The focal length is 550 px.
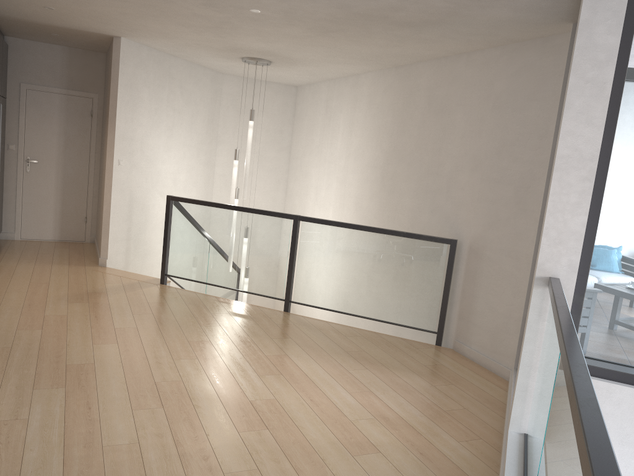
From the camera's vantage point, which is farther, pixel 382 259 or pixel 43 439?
pixel 382 259

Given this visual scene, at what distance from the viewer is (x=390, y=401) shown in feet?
12.3

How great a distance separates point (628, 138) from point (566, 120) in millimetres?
364

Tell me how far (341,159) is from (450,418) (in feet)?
14.3

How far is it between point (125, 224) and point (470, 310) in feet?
14.2

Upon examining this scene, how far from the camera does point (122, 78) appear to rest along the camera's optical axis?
642 centimetres

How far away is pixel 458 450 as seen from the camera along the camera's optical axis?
320 centimetres

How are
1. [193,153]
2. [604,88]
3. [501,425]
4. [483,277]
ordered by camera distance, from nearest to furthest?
[604,88]
[501,425]
[483,277]
[193,153]

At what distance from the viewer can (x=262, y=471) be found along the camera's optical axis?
2756 mm

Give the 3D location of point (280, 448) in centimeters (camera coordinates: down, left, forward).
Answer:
(115, 20, 300)

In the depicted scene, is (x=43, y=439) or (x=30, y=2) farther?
(x=30, y=2)

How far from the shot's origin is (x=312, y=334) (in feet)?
16.4

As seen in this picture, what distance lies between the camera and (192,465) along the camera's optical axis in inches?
108

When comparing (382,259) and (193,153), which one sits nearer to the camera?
(382,259)

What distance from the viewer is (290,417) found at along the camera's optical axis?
337cm

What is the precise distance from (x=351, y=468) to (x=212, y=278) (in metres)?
3.41

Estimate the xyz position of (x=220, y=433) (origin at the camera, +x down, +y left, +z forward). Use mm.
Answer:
(1096, 544, 3080)

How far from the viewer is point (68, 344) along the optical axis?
4.11 metres

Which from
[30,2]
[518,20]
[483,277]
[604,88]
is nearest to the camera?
[604,88]

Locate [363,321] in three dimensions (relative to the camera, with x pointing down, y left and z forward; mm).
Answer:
(1008, -554, 6595)

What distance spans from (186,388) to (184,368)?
33 cm

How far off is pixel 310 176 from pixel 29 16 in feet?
13.4

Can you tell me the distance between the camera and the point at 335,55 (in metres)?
5.92
